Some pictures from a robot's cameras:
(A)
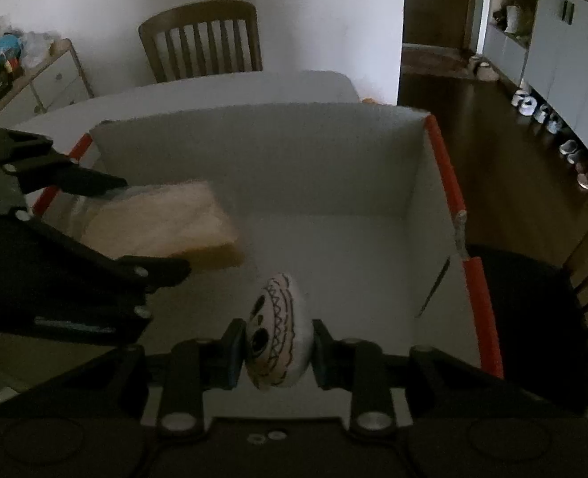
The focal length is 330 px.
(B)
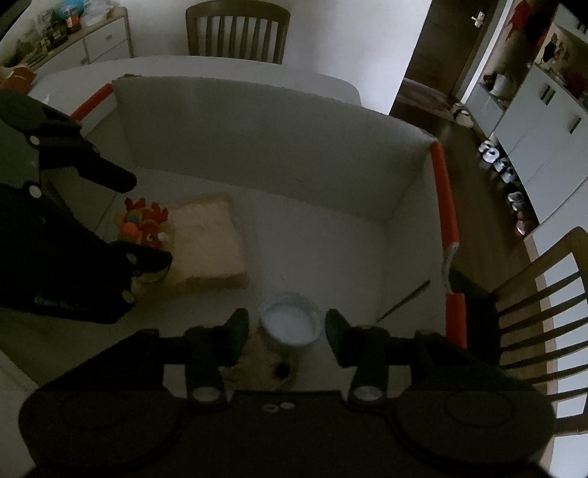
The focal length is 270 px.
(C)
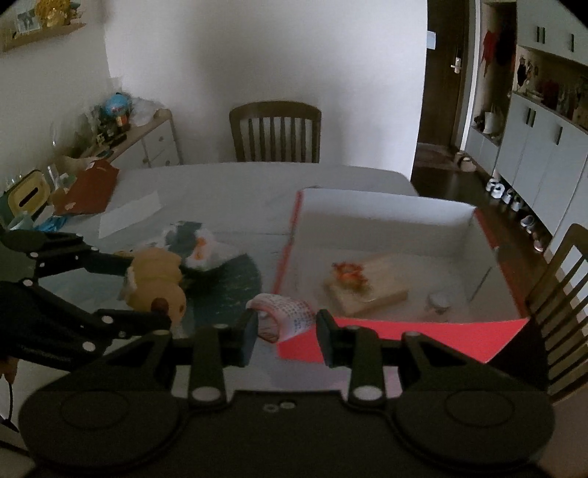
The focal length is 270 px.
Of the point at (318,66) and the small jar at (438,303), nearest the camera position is the small jar at (438,303).
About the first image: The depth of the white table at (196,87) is 49 cm.
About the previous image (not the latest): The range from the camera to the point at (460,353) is 7 cm.
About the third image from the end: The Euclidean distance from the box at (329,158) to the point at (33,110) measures 115 cm.
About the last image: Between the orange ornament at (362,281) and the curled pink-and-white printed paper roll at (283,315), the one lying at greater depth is the orange ornament.
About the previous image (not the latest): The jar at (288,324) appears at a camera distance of 15 cm.
